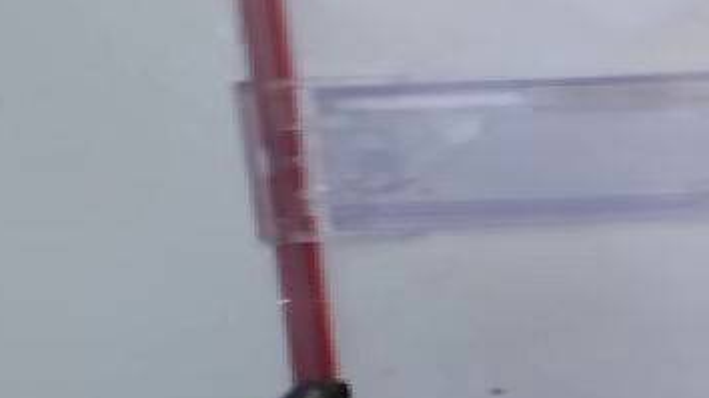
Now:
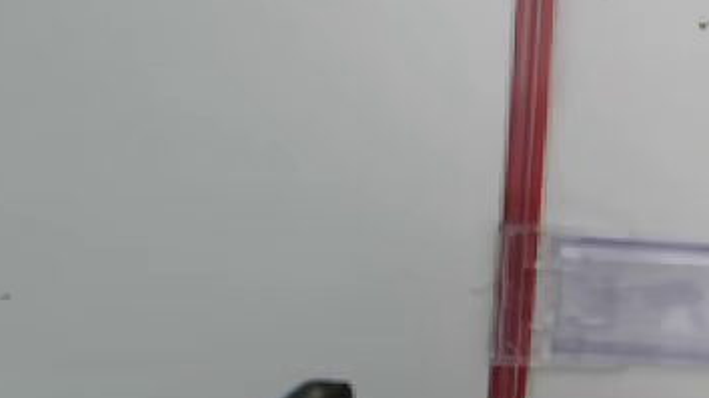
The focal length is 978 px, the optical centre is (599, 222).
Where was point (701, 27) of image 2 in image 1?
[495, 392]
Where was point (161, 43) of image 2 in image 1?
out of view
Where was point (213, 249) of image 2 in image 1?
out of view
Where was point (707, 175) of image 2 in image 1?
out of view
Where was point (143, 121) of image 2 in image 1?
out of view
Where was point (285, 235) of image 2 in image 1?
out of view
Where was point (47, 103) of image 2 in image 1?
out of view
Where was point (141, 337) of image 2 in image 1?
out of view
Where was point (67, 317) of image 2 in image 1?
out of view
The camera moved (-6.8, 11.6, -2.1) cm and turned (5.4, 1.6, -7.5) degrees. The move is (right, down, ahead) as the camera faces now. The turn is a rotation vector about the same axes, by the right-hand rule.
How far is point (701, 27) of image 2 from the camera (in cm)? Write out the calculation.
Match in image 1: (495, 392)
Lens distortion: small
Corrected for the turn = (495, 392) rotated by (-5.4, -1.6, 7.5) degrees = (437, 472)
Disparity in y = 472 - 27 = 445 px
Pixels from centre = 472 - 222 = 250 px
Depth = (focal length * move down - pixels from centre * move ahead) / disparity = (978 * 11.6 - 250 * (-2.1)) / 445 = (11344.8 - (-525)) / 445 = 11869.8 / 445 = 26.7 cm
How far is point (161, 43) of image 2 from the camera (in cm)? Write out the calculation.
Match in image 1: out of view, so can't triangulate
Estimated depth ~ 26.6 cm
